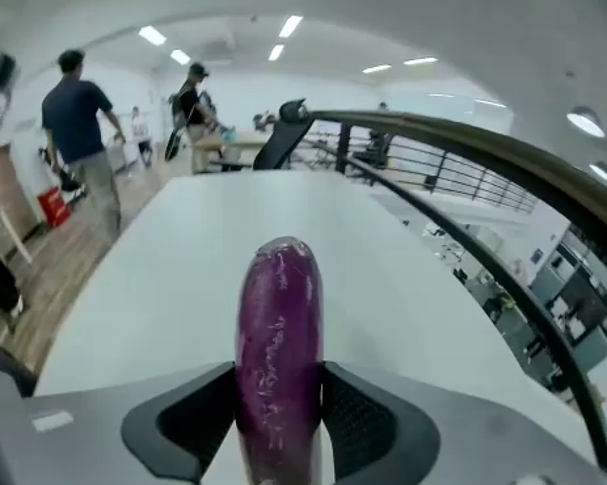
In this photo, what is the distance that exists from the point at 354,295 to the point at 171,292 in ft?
0.810

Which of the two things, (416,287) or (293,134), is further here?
(293,134)

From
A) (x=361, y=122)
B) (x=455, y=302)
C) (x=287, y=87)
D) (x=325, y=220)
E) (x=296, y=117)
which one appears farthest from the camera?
(x=287, y=87)

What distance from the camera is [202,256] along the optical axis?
0.293 meters

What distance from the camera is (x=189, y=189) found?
0.534 meters

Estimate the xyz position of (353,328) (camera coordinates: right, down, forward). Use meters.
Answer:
(0.059, 0.097, 0.213)

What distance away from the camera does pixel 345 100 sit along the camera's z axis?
6346 millimetres

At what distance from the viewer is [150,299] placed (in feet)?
0.685

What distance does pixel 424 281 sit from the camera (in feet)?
0.991

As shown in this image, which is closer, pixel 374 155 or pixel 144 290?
pixel 144 290

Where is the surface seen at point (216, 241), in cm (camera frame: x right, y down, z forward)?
(-15.1, -0.3, 32.9)

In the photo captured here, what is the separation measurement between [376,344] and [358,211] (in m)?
0.360

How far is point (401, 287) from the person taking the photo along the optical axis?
0.281 metres

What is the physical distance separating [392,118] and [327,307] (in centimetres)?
66.2

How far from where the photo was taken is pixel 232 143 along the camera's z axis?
1.503 m

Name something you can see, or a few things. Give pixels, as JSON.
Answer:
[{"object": "eggplant", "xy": [281, 357]}]

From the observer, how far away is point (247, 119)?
6.611 metres

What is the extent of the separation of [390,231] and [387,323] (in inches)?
10.14
